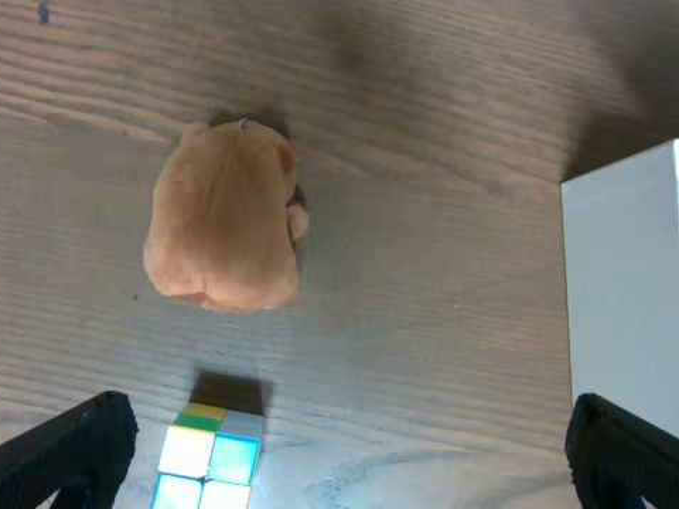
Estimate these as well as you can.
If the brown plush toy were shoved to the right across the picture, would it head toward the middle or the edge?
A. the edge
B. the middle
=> B. the middle
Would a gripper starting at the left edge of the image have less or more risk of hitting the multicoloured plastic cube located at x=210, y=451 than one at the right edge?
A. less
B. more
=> B. more
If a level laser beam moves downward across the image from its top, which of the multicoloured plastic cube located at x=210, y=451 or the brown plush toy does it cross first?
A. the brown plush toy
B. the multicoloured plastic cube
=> A. the brown plush toy
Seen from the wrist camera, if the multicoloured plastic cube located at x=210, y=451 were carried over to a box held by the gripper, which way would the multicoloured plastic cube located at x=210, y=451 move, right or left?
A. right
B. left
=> A. right
